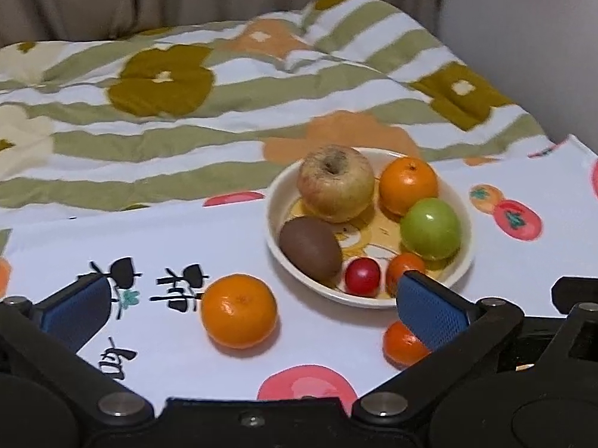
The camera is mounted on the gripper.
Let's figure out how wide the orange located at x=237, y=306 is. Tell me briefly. I'd estimate 5.7 centimeters.
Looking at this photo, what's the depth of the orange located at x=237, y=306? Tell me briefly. It's 31.4 centimeters away.
